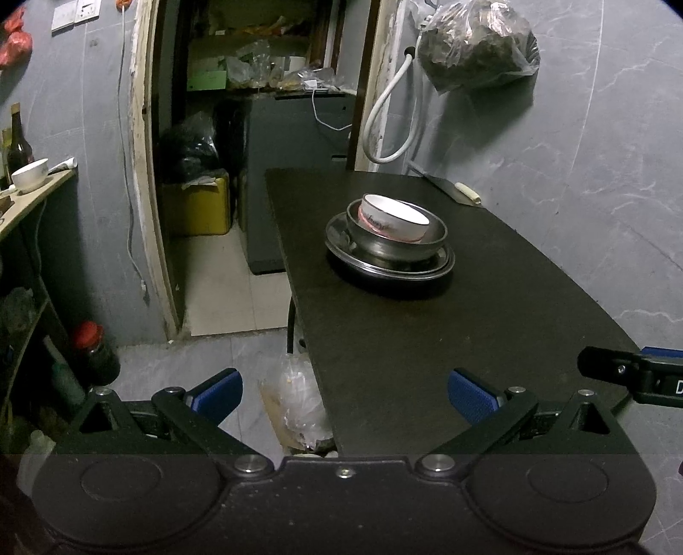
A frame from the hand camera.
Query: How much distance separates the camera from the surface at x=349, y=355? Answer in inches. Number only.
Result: 11.0
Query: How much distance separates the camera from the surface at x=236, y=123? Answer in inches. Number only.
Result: 59.1
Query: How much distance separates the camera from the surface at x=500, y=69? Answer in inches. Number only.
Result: 18.3
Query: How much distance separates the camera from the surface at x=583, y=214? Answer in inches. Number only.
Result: 17.4
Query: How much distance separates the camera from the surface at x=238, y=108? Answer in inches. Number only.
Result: 57.7
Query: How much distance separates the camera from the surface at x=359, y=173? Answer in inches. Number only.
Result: 28.9
